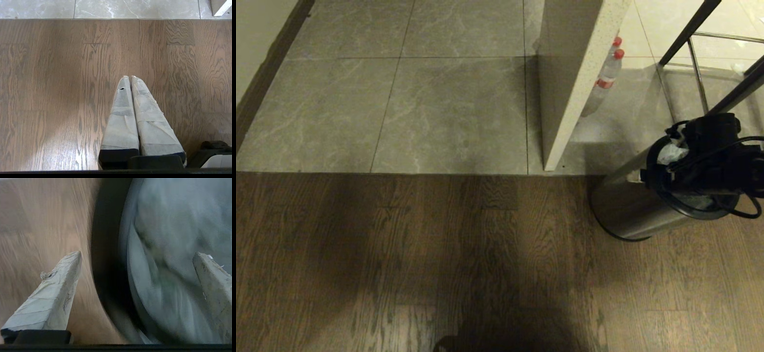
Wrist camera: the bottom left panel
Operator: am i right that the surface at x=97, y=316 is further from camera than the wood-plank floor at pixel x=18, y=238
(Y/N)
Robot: Y
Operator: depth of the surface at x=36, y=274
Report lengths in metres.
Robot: The camera sees the surface at x=36, y=274 at a depth of 0.507 m.
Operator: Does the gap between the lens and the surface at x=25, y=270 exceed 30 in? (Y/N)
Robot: N
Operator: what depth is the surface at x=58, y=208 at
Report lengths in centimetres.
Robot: From where the picture was taken, the surface at x=58, y=208 is about 41.4 cm away.
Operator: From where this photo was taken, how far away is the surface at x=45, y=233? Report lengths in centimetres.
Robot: The surface at x=45, y=233 sits 44.7 cm from the camera.
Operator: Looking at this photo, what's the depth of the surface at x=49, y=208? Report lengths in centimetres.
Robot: From the lens, the surface at x=49, y=208 is about 41.8 cm away.
